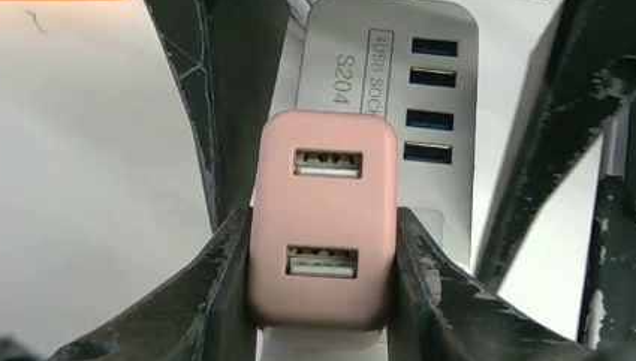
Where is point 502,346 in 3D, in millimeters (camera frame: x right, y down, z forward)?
(21, 19, 74)

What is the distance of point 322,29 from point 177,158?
151 millimetres

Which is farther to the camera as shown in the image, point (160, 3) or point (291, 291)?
point (160, 3)

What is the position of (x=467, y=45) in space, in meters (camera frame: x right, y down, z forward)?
(0.040, -0.036, 0.170)

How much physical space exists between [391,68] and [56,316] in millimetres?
168

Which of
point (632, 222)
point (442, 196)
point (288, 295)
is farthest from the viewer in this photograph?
point (632, 222)

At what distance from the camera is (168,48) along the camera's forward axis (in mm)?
145

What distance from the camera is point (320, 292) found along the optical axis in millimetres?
110

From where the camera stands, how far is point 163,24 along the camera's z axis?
14.1 cm

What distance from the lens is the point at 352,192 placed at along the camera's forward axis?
0.11 metres

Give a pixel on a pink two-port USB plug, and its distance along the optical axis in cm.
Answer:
(320, 219), 11.3 cm

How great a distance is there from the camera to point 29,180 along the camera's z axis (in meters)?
0.28

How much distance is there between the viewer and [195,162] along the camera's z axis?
1.001ft

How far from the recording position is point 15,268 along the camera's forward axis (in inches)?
10.26

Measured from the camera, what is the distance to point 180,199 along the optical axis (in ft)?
0.96

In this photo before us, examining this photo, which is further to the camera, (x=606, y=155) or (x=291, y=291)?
(x=606, y=155)

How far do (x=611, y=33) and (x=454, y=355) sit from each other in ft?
0.23

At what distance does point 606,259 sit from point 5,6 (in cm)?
33.4
